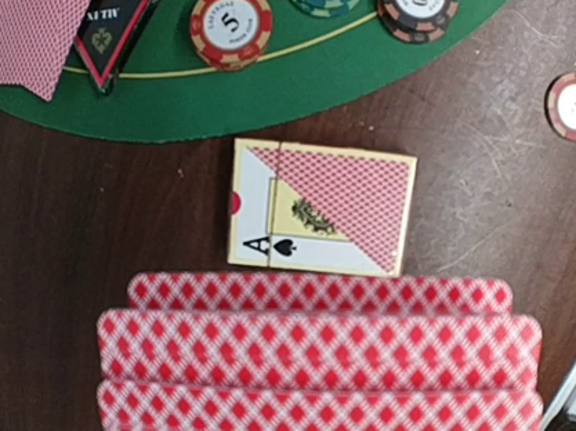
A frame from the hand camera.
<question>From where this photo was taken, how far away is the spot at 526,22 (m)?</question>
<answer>0.222 m</answer>
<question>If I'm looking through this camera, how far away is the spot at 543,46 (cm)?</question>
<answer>22.4 cm</answer>
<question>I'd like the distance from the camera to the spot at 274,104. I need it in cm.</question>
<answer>23.9 cm</answer>
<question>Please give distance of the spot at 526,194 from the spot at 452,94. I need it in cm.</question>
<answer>7.2 cm</answer>
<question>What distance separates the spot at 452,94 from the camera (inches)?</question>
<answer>9.2 in</answer>
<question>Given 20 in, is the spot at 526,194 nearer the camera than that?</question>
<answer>yes</answer>
